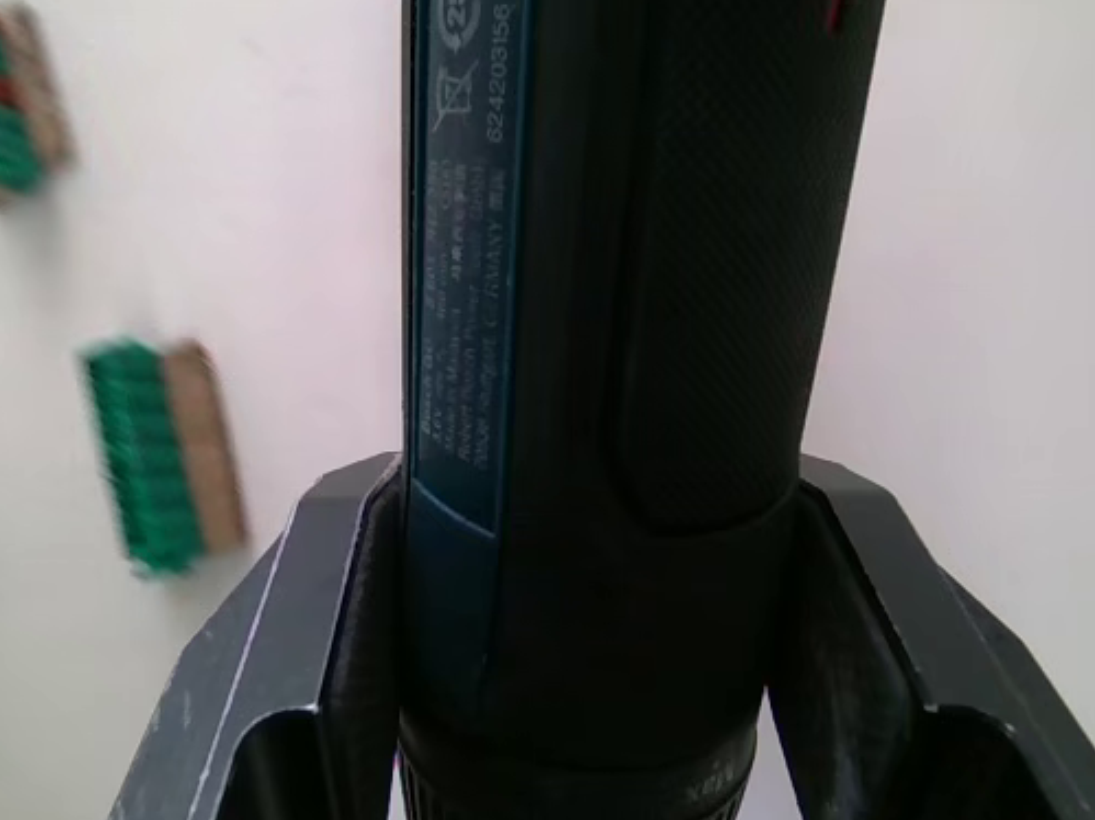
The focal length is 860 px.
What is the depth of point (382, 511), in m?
0.079
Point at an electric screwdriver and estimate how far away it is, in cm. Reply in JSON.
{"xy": [639, 73], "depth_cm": 5.5}
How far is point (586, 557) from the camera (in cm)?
6.6
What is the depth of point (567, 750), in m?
0.074
